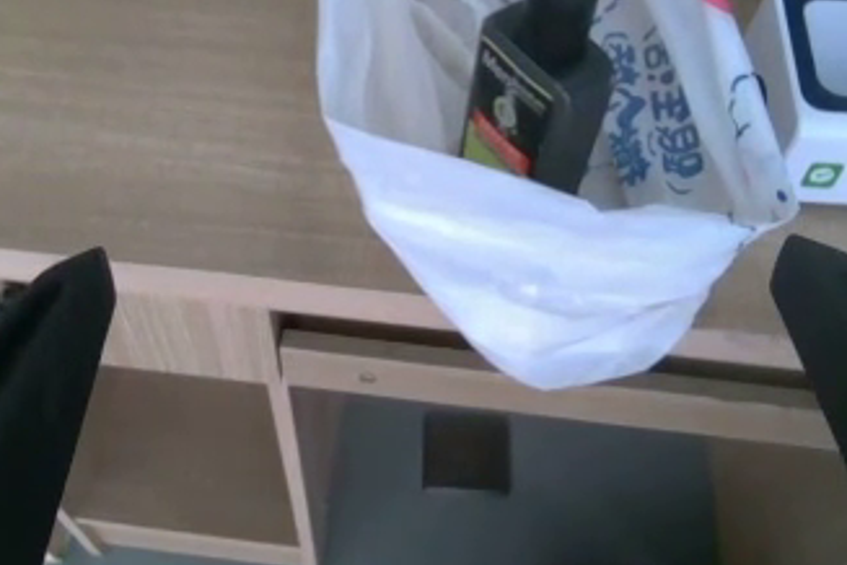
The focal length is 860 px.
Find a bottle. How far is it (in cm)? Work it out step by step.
Location: (542, 86)
Endpoints: (478, 53), (609, 84)
Size in pixels = √((609 - 478)² + (84 - 53)²) = 135 px
Physical size ≈ 6.4 cm
Distance = focal length · physical size / size in pixels = 860 · 6.4 / 135 = 40.8 cm
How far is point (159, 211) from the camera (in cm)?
45.0
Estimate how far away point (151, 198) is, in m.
0.454
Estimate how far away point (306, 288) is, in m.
0.430
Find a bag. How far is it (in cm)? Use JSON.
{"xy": [571, 278], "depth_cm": 35.4}
